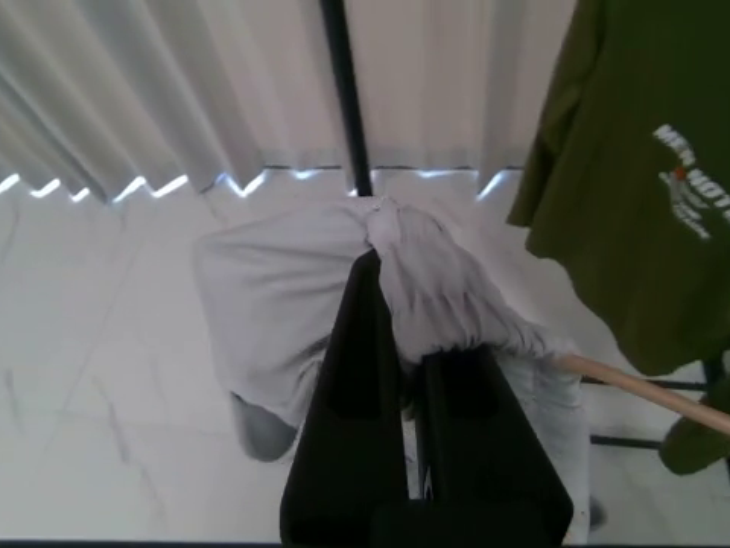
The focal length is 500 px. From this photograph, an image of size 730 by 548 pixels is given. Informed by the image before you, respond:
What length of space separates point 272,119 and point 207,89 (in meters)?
0.211

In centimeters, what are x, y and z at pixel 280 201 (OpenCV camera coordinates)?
(-28.3, -24.1, 164.0)

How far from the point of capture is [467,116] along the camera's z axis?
1400 mm

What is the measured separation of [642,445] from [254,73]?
1344 millimetres

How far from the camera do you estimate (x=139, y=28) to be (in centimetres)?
123.1

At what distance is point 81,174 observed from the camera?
1653mm

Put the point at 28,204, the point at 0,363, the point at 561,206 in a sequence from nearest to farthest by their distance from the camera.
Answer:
the point at 561,206
the point at 0,363
the point at 28,204

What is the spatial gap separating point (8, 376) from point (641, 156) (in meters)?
1.679

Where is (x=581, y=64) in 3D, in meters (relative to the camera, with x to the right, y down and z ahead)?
(0.262, -0.253, 0.597)

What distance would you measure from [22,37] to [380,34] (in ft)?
3.102

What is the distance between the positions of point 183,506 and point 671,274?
113.3cm

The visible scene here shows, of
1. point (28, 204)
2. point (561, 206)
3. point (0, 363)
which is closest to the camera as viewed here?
point (561, 206)

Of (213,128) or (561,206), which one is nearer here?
(561,206)

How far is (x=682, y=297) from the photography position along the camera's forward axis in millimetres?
596

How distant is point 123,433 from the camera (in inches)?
50.34

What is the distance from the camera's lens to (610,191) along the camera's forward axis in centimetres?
65.2

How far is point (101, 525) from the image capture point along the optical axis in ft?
3.792

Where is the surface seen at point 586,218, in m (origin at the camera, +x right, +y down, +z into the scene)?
(0.327, -0.082, 0.731)

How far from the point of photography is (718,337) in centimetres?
56.7

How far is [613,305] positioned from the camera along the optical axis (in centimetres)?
75.3

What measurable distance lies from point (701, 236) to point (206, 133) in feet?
4.498

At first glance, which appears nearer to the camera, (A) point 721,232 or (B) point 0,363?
(A) point 721,232

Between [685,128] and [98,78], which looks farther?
[98,78]
